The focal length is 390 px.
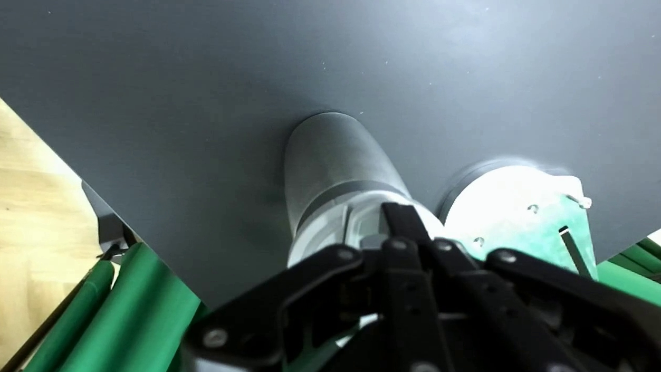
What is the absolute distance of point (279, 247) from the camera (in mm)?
449

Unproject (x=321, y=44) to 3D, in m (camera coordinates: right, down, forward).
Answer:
(-0.009, -0.139, 0.380)

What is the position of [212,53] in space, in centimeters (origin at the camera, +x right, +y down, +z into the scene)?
(-11.4, -12.8, 37.3)

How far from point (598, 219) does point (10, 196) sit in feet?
4.675

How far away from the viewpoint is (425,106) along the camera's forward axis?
0.410 meters

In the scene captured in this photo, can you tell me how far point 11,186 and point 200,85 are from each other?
109.4 cm

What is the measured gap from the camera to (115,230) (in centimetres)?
115.0

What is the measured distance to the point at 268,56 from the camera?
37.9 centimetres

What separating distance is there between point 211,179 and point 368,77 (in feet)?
0.644

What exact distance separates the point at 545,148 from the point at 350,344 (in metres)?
0.433

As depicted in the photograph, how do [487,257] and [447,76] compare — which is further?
[447,76]

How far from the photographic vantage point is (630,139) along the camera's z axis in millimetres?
445

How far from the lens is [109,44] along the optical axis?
1.188 ft

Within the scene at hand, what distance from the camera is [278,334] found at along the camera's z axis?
88 mm

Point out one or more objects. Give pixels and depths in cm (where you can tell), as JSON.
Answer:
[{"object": "pegged clear plate", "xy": [510, 206]}, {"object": "knob", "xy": [373, 241]}, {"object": "lid", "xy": [323, 228], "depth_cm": 18.0}]

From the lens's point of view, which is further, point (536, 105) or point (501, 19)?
point (536, 105)

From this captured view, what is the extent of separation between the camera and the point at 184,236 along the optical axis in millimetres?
432

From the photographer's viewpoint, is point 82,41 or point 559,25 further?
point 559,25
